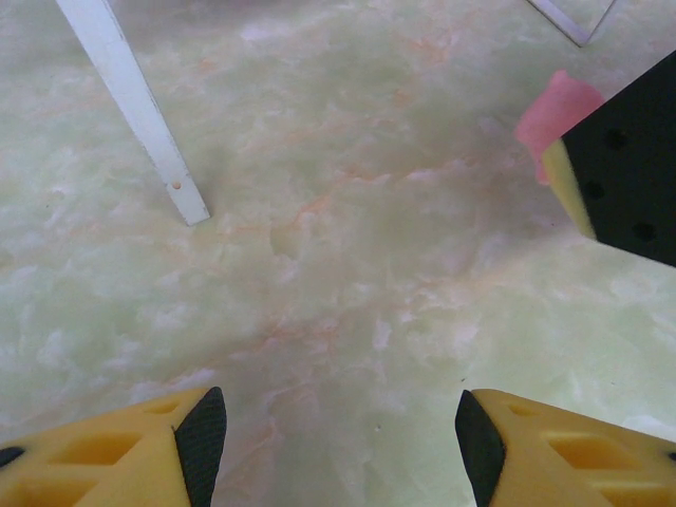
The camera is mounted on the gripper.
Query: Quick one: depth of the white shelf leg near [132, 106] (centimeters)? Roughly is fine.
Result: That's 14 cm.
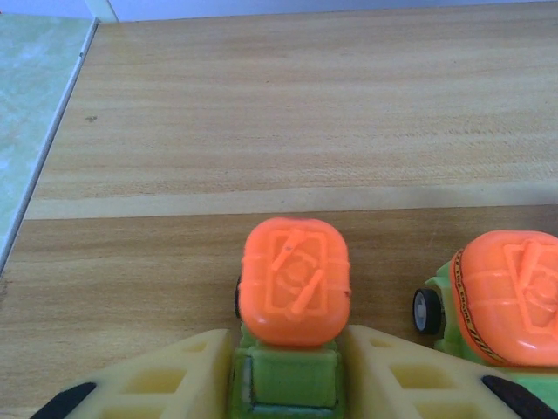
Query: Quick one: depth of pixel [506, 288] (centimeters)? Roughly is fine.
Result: That's 7 cm.
